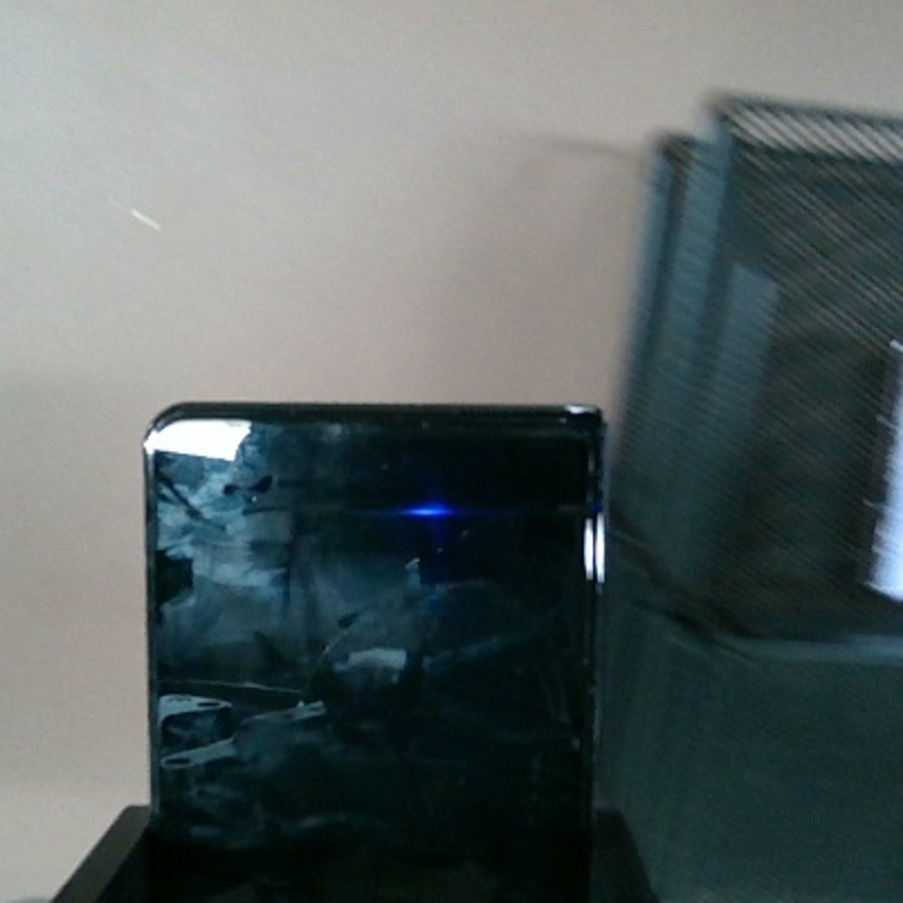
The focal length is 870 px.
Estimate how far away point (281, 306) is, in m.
0.328
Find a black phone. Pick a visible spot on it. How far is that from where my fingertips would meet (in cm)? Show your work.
Where the fingertips would meet: at (379, 845), depth ≈ 16.4 cm
Black phone: at (374, 576), depth ≈ 13.4 cm
Ahead = object depth - fingertip depth = 13.4 - 16.4 = -3.0 cm
Right of the fingertips ≈ 0.1 cm
Down from the fingertips ≈ -5.2 cm
Straight-line distance = sqrt(ahead^2 + right^2 + down^2) = sqrt((-3.0)^2 + 0.1^2 + (-5.2)^2) = 6.0 cm
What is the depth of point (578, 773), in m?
0.136
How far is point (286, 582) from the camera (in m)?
0.136
